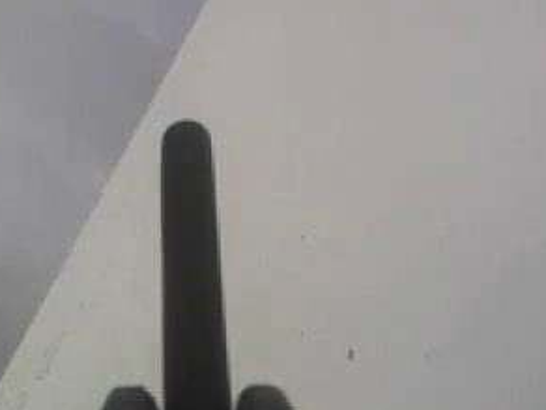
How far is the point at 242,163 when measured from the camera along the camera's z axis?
0.951 ft

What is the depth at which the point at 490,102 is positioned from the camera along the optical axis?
21.1 cm

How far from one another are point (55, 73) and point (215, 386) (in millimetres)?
350

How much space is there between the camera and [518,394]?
0.167m

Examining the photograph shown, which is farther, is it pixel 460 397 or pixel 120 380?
pixel 120 380

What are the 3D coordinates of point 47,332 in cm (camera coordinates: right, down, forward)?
(-8.6, 4.9, 34.7)

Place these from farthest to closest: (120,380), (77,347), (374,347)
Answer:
(77,347)
(120,380)
(374,347)

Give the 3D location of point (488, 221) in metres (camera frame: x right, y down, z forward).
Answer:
(0.044, 0.003, 0.193)

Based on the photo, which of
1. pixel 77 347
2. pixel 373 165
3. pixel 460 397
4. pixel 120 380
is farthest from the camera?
pixel 77 347

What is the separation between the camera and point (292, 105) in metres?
0.282

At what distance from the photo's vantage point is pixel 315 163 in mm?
256

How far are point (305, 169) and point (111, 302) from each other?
9.7 cm

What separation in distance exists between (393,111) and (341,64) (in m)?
0.038

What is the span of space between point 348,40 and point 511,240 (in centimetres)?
10.6

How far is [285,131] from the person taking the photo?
10.91 inches

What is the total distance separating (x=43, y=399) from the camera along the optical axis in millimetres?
323

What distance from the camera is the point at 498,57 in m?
0.216

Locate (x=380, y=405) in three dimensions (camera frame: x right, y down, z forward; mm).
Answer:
(22, 41, 192)

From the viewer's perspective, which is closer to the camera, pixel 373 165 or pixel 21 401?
pixel 373 165

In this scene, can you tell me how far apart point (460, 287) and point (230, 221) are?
0.333 feet

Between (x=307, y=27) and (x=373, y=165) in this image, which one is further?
(x=307, y=27)

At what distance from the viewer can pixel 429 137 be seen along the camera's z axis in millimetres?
222

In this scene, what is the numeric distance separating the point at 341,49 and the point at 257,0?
0.250ft
